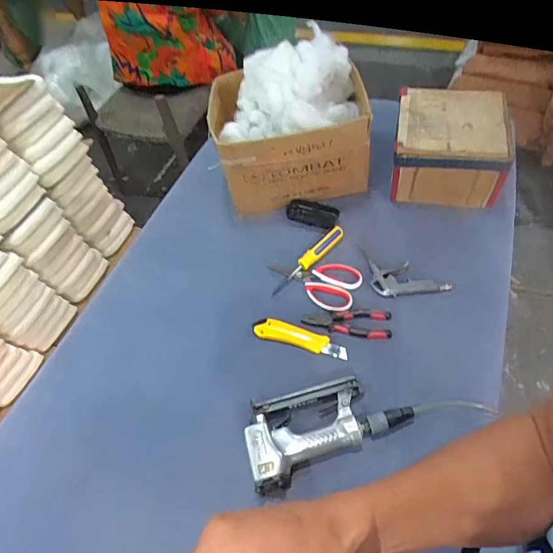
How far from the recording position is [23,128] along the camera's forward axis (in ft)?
4.15

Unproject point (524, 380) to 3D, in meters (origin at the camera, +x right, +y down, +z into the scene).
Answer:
(0.830, 0.349, 1.401)

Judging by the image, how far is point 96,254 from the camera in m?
1.70

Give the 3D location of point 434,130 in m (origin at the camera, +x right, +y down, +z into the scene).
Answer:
(0.293, -0.272, 0.779)

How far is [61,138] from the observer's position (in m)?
1.35

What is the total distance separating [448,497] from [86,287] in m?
1.64

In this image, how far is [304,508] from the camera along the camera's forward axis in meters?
0.26

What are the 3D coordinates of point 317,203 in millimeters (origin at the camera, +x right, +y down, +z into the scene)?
(90, -158, 910)

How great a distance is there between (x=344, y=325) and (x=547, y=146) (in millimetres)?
1537

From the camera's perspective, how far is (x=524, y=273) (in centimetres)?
153.2

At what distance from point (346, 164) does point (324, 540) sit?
2.276 feet

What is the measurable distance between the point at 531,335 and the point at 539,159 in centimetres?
78.1

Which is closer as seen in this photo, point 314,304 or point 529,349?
point 314,304

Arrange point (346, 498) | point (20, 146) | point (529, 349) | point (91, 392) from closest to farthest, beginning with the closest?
point (346, 498) → point (91, 392) → point (20, 146) → point (529, 349)

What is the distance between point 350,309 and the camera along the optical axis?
0.76 m

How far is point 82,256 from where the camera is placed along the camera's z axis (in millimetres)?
1627

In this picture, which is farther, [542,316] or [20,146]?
[542,316]

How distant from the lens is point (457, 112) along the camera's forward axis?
78.6cm

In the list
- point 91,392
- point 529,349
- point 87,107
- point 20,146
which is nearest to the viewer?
point 91,392

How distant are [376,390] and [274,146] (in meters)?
0.47

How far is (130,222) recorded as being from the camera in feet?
5.94

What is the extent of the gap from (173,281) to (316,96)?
0.50 meters
